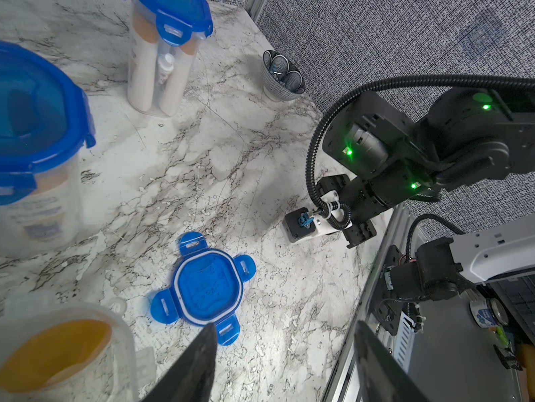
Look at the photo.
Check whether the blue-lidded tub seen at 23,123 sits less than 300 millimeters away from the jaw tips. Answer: Yes
